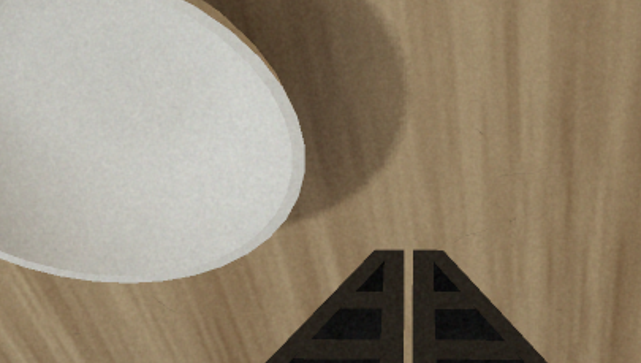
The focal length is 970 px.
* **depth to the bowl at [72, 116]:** 0.260 meters
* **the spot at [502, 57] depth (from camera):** 0.238 meters
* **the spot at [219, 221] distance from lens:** 0.263 meters
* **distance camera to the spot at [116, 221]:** 0.272 meters
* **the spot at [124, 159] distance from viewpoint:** 0.269 meters
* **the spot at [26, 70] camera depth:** 0.249 meters
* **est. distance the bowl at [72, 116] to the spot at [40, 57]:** 0.020 meters
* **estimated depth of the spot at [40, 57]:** 0.246 meters
